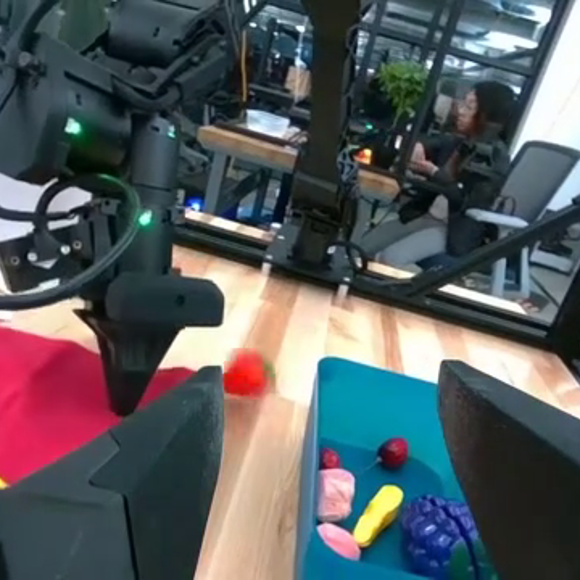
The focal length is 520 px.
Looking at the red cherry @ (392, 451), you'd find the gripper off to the left in this shot.
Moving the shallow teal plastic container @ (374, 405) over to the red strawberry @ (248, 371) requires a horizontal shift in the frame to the left.
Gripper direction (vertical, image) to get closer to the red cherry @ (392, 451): down.
